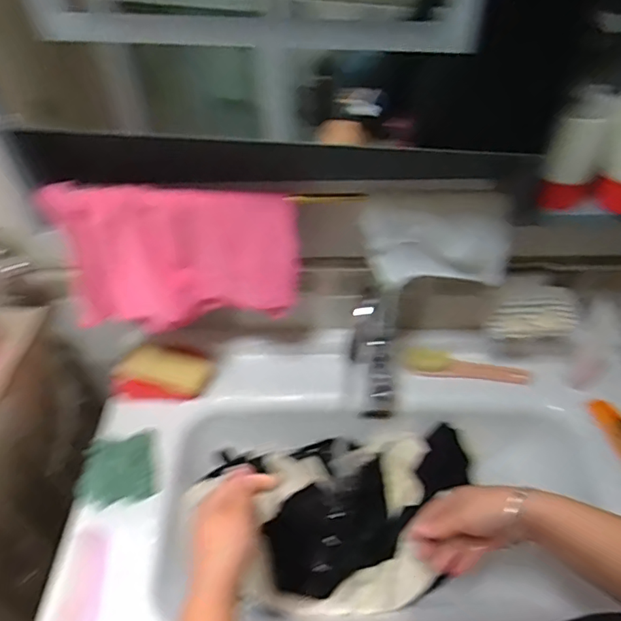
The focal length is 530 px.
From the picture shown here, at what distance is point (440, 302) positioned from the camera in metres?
0.838

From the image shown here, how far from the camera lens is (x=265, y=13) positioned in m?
1.629

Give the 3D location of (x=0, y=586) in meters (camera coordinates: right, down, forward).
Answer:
(-0.400, 0.356, 0.679)

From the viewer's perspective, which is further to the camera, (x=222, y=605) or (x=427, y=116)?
(x=427, y=116)

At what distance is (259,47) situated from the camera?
5.684 ft

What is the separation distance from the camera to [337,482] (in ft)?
2.616

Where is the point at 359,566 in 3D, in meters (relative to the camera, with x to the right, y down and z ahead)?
(0.067, 0.352, 0.711)

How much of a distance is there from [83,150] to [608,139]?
59.4 cm

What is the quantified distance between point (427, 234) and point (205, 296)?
0.936 ft

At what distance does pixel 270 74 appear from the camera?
1.762 meters

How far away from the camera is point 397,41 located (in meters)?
1.316

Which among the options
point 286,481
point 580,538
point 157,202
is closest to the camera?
point 580,538

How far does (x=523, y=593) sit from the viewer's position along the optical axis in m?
0.703

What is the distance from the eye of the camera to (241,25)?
1701 millimetres

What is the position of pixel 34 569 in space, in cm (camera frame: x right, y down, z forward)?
(-38.5, 36.2, 73.3)

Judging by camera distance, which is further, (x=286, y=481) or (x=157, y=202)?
(x=286, y=481)

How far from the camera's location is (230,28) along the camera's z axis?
172.5 centimetres

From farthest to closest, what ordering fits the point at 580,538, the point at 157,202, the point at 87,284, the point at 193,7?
the point at 193,7, the point at 87,284, the point at 157,202, the point at 580,538

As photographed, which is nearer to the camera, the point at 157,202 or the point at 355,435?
the point at 157,202

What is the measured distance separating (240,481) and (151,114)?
6.695 ft

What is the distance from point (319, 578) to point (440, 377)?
13.69 inches

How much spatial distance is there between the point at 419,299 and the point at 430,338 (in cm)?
6.9

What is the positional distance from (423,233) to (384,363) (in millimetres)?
272
